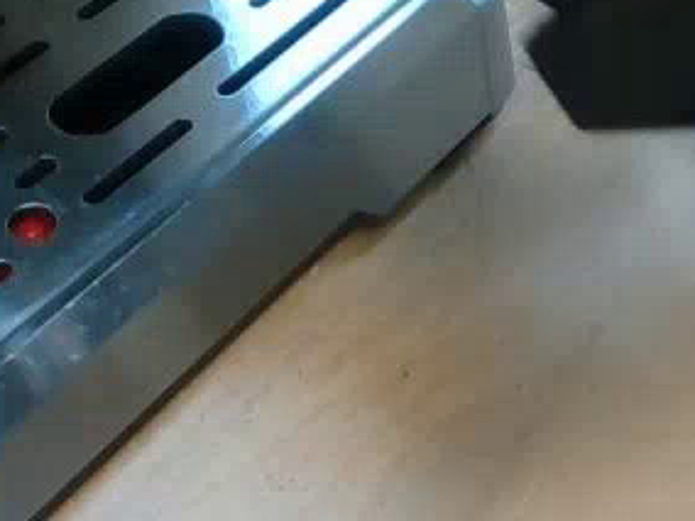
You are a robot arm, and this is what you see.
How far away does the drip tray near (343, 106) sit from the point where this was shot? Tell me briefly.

0.374 m or so.

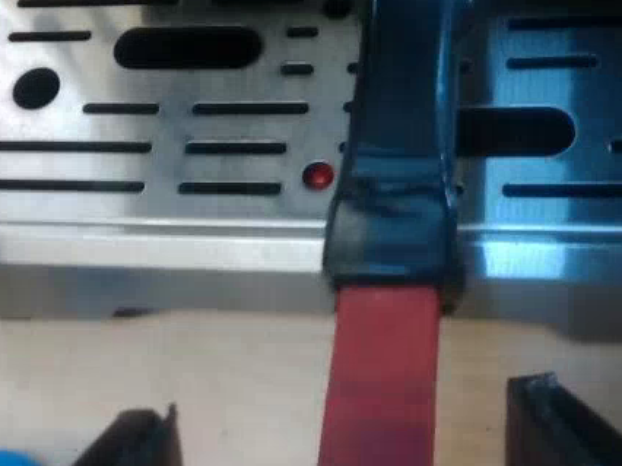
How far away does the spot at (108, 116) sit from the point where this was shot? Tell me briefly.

0.325 m or so.

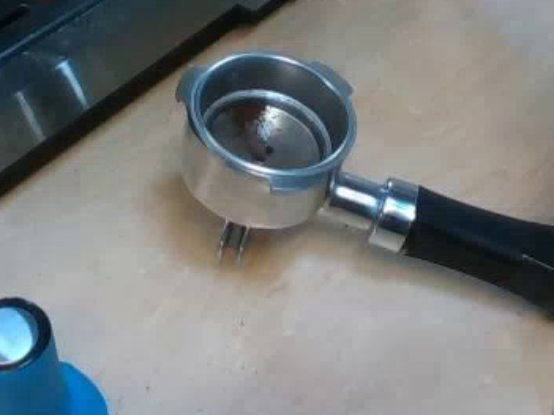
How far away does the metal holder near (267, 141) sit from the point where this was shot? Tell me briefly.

0.347 m or so.

